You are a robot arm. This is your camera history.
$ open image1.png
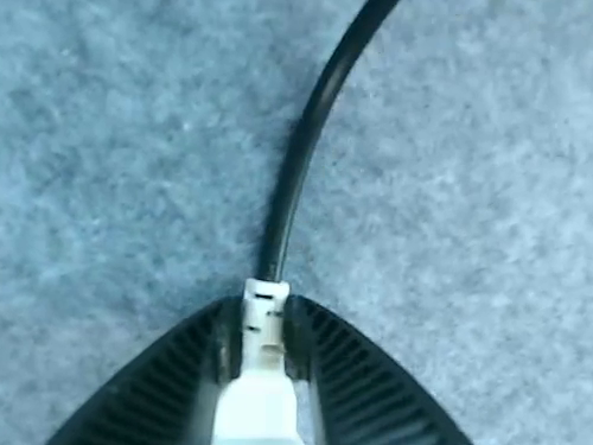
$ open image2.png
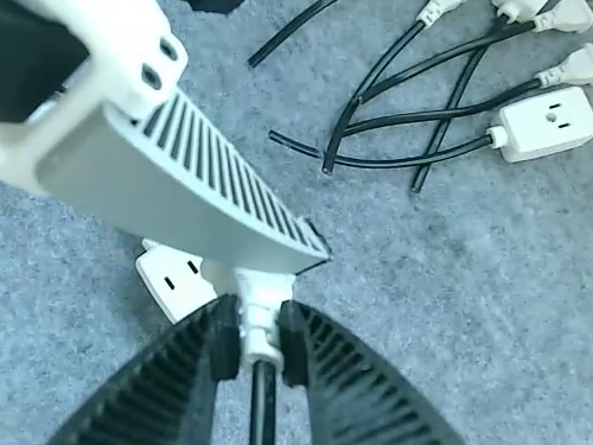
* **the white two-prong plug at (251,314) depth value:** 124 millimeters.
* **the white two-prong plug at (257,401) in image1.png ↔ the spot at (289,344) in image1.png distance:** 14 millimeters.
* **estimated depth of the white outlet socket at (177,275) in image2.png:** 234 millimeters.
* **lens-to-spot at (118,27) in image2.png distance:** 92 millimeters.
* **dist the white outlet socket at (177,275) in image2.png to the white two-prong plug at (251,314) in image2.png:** 118 millimeters.
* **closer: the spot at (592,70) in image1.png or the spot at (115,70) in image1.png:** The spot at (115,70) in image1.png.
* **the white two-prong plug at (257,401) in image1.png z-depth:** 114 millimeters.
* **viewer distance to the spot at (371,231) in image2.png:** 271 millimeters.
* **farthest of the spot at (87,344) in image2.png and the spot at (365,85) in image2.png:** The spot at (365,85) in image2.png.
